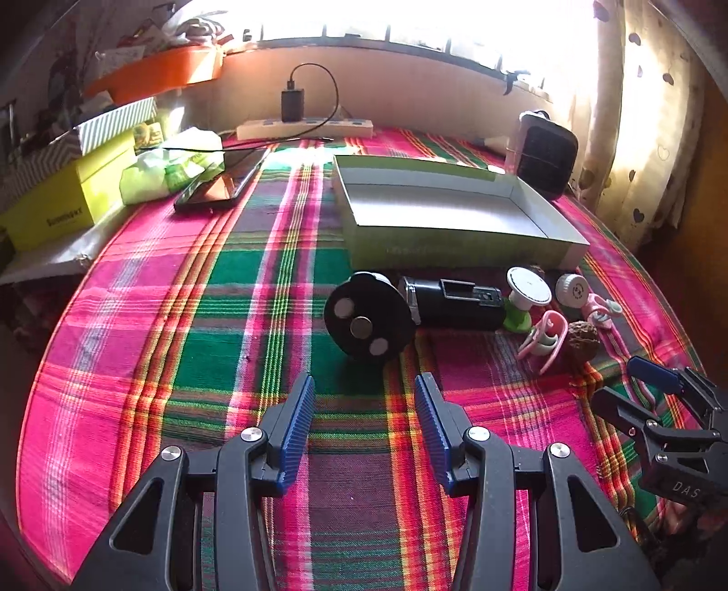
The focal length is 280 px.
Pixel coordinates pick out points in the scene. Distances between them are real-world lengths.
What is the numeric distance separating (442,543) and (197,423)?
0.12m

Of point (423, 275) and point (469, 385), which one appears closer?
point (469, 385)

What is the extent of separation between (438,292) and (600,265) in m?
0.28

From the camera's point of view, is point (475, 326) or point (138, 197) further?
point (138, 197)

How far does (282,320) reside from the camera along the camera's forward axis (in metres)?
0.16

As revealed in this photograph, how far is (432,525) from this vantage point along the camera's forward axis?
91mm

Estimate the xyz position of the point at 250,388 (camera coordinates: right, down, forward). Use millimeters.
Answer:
(-57, 40, 128)

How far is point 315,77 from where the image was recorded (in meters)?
0.45

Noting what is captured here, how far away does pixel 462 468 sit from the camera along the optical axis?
65mm

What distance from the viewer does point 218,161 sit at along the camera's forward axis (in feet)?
1.01

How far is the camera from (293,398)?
0.313ft

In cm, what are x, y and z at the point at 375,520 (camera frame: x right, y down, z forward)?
(0.5, 8.8, 9.2)

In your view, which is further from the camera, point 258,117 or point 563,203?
point 258,117

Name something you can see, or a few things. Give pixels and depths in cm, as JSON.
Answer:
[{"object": "white-topped green spool", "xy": [528, 291], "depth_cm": 15.0}, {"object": "empty green box", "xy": [451, 248], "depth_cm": 18.7}, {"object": "black round disc", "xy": [366, 323], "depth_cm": 13.1}, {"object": "phone", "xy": [223, 184], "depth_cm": 26.7}]

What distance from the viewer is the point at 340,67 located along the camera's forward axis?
437 millimetres

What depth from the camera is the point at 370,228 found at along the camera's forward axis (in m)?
0.17

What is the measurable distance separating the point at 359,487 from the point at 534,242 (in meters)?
0.21

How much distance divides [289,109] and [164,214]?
12.94 inches
